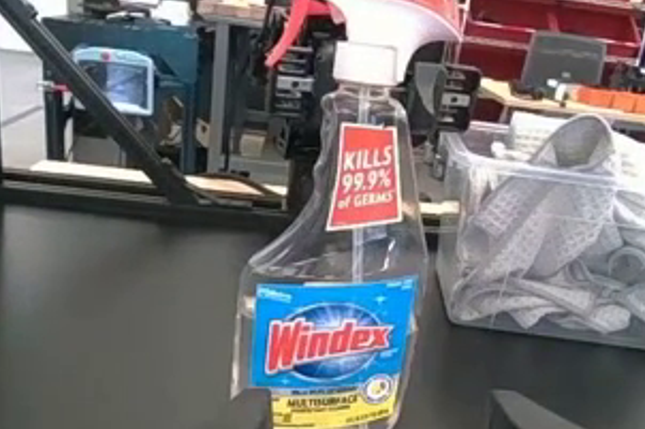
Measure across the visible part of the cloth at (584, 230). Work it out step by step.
Actual size ≈ 17.9 cm
Edge pixels: (574, 329), (597, 119)
Apparent size = √((597 - 574)² + (329 - 119)²) = 211 px
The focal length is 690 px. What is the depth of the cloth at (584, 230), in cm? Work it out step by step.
Depth = focal length × actual size / apparent size = 690 × 17.9 / 211 = 58.5 cm
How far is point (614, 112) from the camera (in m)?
3.069
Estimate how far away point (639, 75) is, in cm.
349.4
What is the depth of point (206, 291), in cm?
60.6
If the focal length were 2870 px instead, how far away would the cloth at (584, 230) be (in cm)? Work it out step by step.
Depth = focal length × actual size / apparent size = 2870 × 17.9 / 211 = 243.5 cm
